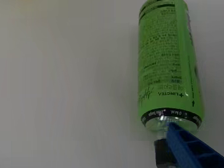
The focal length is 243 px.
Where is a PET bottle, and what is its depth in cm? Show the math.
Position in the image: (170, 62)
Opposite edges: (137, 88), (198, 79)
Size in the image = √((198 − 137)² + (88 − 79)²) = 62 px
True size ≈ 6.0 cm
Distance = focal length × true size ÷ size in the image = 243 × 6.0 ÷ 62 = 23.5 cm
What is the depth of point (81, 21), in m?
0.396
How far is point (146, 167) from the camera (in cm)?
23.9
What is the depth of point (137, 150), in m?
0.250
